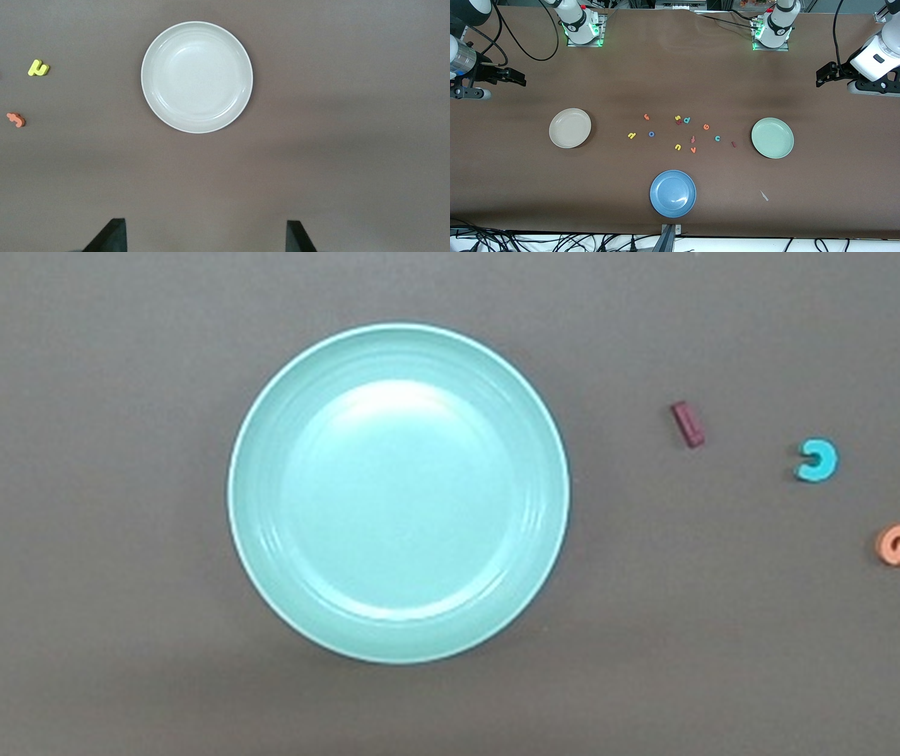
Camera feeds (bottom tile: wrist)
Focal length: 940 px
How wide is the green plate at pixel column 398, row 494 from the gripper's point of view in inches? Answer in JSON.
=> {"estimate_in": 7.8}
